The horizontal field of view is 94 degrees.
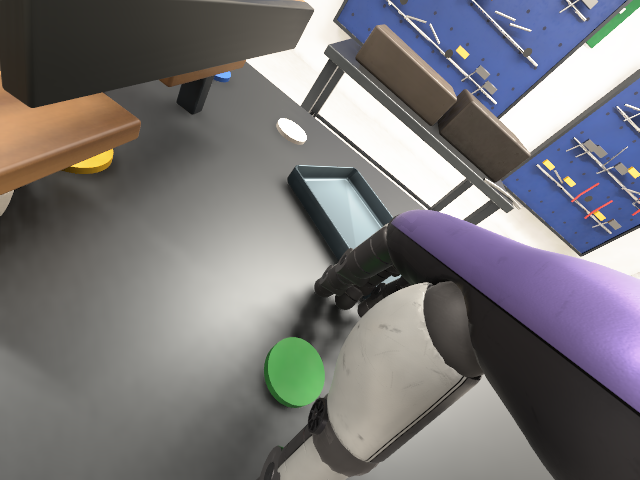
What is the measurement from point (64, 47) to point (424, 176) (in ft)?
11.793

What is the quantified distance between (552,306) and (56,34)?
198 mm

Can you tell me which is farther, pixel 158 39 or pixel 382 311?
pixel 158 39

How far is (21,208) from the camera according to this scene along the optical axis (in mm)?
232

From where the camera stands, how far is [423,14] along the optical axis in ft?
9.118

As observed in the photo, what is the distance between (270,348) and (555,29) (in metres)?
3.670

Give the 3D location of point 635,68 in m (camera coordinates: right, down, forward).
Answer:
(2.858, -1.554, 2.714)

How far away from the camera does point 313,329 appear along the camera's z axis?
0.322 m

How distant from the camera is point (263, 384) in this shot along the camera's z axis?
25.8cm

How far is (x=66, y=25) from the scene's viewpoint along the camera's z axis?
0.118 meters

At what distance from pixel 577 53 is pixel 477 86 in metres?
0.864

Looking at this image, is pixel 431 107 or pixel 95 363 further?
pixel 431 107

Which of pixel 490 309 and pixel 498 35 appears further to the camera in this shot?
pixel 498 35

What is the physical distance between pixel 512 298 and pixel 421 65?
1.716m

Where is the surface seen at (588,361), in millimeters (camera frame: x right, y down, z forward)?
(64, 29, 72)

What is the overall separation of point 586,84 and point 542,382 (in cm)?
404.0

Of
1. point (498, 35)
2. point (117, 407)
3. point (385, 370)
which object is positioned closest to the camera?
point (385, 370)

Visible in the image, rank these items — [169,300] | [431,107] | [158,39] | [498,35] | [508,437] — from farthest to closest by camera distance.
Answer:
[498,35] → [431,107] → [508,437] → [169,300] → [158,39]

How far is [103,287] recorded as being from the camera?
0.232 m

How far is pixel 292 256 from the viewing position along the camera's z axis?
36.8cm

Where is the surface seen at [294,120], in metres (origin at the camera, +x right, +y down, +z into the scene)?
(-0.051, -0.237, 0.594)

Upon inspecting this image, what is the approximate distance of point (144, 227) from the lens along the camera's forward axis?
0.921 ft

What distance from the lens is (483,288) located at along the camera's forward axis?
10.7cm
